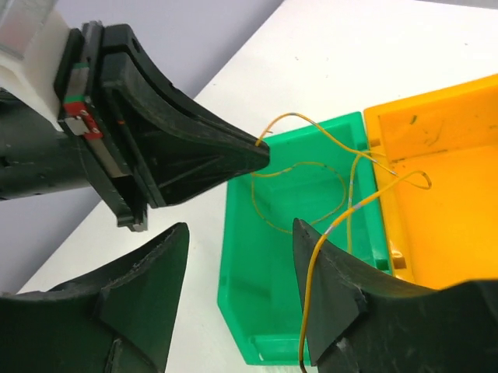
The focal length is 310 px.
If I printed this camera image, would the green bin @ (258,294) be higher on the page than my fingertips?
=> no
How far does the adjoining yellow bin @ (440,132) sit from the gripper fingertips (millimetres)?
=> 193 millimetres
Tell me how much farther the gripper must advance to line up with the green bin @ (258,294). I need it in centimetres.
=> 1.7 centimetres
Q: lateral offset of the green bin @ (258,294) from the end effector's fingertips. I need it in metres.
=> 0.012 metres to the right
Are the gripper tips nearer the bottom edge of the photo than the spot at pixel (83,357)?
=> no
